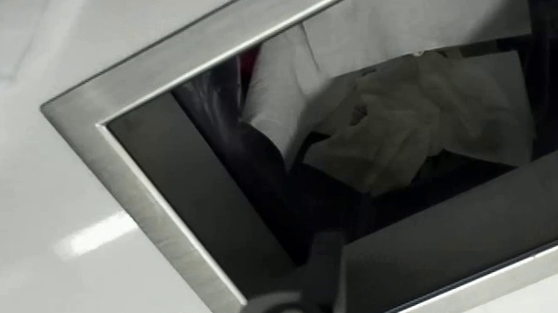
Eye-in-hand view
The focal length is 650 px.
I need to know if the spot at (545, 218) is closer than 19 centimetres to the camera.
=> No.
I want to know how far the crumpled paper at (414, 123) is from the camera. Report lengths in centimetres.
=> It's about 50.5 centimetres away.
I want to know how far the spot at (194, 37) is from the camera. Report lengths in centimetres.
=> The spot at (194, 37) sits about 26.5 centimetres away.
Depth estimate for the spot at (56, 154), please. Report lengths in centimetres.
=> 30.0 centimetres from the camera.
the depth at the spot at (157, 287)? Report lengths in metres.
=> Approximately 0.337 metres.
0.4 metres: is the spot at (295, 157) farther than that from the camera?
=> Yes.
